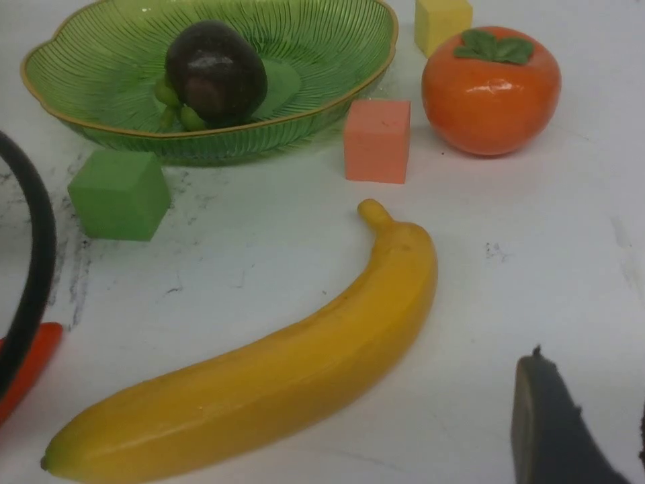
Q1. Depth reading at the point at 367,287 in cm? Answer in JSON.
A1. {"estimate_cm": 25.0}

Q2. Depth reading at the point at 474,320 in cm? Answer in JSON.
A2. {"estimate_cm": 27.4}

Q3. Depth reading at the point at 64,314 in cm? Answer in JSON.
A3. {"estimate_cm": 30.2}

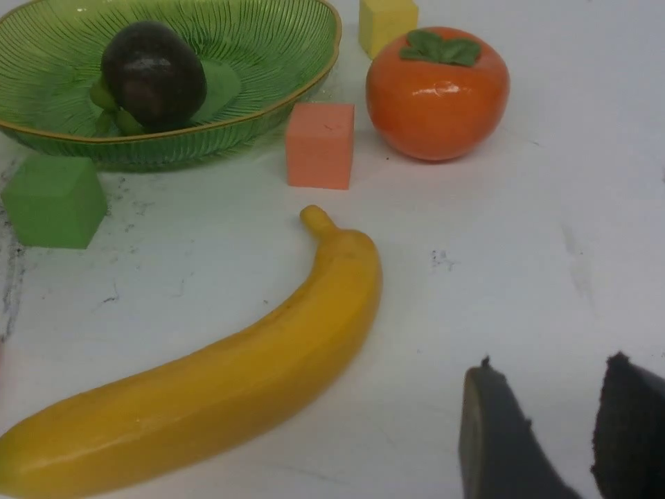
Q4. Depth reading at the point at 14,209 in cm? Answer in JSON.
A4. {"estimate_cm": 30.9}

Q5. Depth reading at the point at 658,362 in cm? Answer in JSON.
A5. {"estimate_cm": 26.5}

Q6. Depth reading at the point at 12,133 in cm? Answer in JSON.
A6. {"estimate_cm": 34.3}

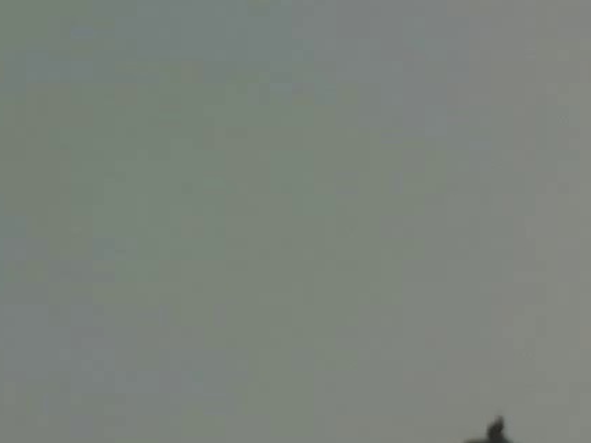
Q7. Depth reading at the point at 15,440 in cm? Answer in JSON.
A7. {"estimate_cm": 55.2}

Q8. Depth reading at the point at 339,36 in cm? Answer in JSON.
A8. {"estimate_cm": 56.4}

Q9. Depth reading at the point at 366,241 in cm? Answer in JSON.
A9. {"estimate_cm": 57.5}

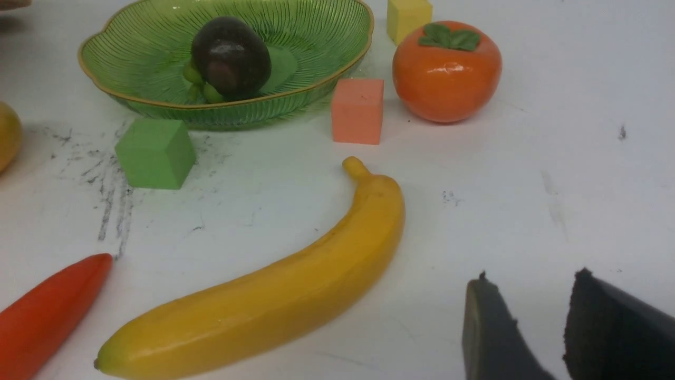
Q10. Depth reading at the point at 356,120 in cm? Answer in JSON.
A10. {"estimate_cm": 34.2}

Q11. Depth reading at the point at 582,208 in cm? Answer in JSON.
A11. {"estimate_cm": 29.8}

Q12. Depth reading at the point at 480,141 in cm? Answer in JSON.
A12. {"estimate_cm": 35.2}

